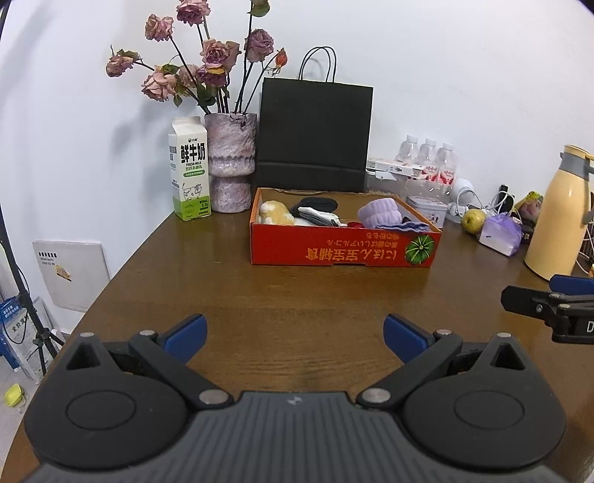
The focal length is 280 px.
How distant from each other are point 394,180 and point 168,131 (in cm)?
61.1

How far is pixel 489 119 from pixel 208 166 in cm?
85.4

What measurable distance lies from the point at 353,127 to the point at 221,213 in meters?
0.369

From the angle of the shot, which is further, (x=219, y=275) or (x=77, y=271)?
(x=77, y=271)

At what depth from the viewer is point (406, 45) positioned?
573 mm

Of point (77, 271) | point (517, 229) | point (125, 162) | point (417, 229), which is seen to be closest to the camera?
point (417, 229)

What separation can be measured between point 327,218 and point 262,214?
4.74 inches

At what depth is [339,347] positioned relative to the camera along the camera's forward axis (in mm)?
292

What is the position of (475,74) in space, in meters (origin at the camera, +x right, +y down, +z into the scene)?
(0.558, -0.536, 0.595)

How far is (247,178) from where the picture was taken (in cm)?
64.2

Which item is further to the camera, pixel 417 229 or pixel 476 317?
pixel 417 229

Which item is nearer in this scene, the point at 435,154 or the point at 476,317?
the point at 476,317

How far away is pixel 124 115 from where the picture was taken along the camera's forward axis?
0.623 metres

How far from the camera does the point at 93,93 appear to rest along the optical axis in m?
0.574

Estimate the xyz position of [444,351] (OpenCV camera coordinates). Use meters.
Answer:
(0.050, 0.035, 0.078)

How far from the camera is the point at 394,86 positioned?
63.1cm

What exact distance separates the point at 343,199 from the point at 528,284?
0.468 metres

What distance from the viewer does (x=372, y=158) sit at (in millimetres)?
722

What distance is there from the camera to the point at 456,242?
0.583 meters

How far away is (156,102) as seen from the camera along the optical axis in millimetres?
619

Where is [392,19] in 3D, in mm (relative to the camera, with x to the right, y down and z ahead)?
(269, -631, 537)

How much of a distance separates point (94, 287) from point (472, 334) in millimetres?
1154

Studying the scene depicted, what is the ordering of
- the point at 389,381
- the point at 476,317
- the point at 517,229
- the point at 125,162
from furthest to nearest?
the point at 125,162, the point at 517,229, the point at 476,317, the point at 389,381
